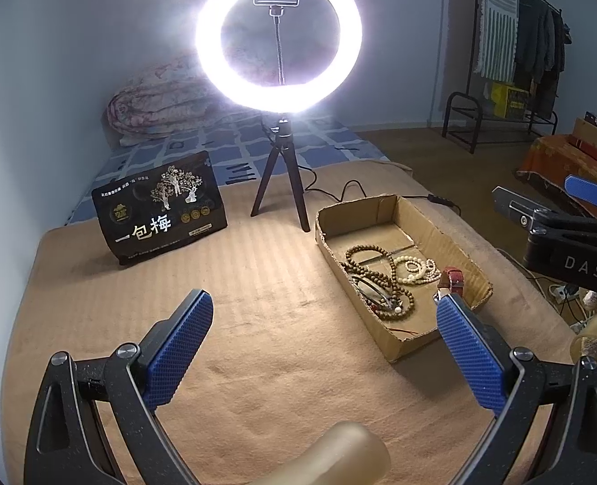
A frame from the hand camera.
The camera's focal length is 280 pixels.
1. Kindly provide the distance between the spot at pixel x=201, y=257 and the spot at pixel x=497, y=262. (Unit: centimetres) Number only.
54.2
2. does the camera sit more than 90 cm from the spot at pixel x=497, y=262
no
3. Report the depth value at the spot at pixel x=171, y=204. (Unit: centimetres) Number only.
46.2
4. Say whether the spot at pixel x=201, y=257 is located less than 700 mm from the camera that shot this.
yes
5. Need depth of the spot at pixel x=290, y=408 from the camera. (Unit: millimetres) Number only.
277
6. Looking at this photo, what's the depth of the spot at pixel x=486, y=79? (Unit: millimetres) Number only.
1710
